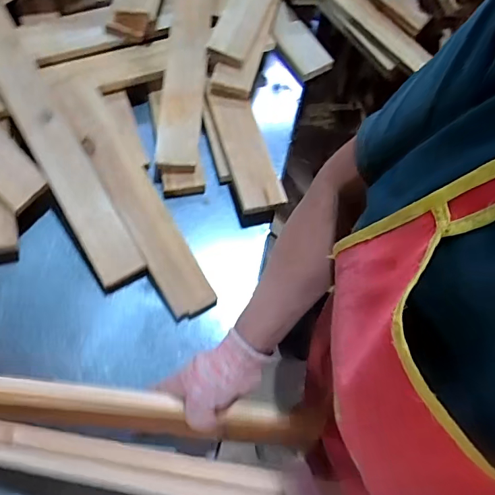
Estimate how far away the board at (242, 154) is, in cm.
73.7
